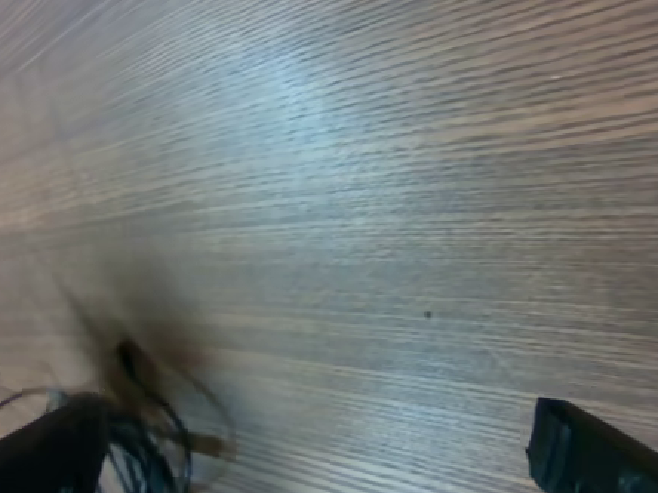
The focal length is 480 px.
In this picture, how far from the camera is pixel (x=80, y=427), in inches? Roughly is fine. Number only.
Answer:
3
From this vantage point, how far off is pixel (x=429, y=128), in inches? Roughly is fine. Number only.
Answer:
7
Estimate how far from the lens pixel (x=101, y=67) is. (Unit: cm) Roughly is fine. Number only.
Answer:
26
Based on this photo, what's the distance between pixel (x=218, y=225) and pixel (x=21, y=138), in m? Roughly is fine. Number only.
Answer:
0.19
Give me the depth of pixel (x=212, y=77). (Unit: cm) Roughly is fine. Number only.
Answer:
22
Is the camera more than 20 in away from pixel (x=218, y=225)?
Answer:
No
